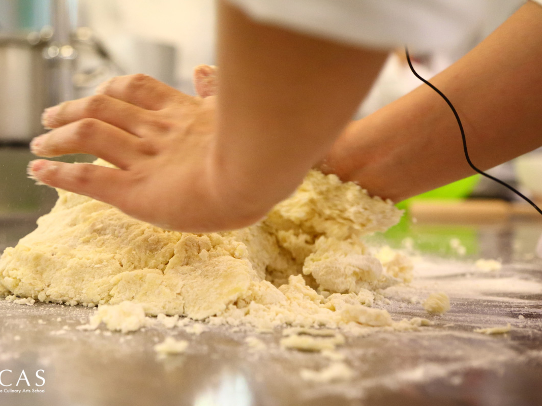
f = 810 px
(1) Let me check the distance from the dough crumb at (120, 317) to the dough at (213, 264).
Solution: Estimated: 8.7cm.
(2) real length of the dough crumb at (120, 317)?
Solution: Roughly 4.5cm.
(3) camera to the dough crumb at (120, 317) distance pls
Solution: Around 55.0cm.
